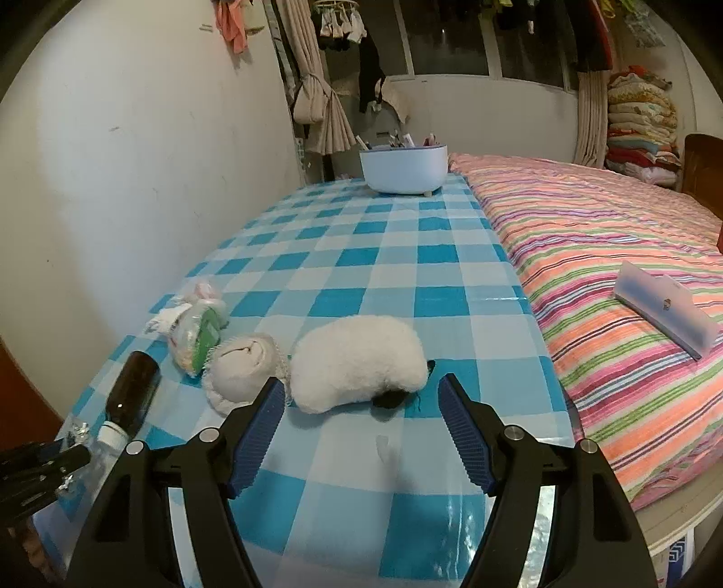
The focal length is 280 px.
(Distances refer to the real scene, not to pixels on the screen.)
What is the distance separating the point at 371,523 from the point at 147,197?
78.5cm

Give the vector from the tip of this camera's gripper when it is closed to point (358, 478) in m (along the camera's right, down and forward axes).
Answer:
(-0.004, 0.070, 0.021)

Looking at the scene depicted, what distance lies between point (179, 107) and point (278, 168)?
652 mm

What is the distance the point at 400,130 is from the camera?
162.5 centimetres

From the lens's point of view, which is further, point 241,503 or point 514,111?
point 514,111

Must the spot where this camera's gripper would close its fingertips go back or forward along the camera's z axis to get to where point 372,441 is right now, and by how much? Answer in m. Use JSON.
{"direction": "forward", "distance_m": 0.042}

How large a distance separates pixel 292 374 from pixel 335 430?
50 mm

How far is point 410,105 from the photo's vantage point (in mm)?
1915

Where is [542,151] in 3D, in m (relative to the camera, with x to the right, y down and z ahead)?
(1.678, -1.453, 1.873)

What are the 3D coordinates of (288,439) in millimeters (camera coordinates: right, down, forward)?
(-53, 95, 179)

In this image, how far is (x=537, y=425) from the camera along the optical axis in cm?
15.2

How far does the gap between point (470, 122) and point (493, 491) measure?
2.66m

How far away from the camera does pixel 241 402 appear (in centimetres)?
19.5

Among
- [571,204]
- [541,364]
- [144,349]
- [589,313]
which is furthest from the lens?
[571,204]

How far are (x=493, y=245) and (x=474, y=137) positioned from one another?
229.7 cm

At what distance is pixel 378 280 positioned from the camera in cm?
33.4

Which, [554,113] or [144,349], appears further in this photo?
[554,113]

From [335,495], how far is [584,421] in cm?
20.5

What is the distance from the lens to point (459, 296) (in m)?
0.28

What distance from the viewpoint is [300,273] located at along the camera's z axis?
0.38 m

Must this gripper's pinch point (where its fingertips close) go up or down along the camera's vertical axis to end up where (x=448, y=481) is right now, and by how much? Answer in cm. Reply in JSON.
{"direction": "down", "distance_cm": 6.9}

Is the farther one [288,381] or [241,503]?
[288,381]

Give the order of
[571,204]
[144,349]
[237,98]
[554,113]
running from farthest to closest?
[554,113], [237,98], [571,204], [144,349]

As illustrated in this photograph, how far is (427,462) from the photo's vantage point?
0.15 meters

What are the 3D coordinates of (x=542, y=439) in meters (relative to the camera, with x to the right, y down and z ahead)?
(0.122, 0.089, 0.144)

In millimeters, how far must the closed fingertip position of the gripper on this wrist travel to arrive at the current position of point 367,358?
50

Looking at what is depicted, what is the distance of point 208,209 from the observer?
75.2cm
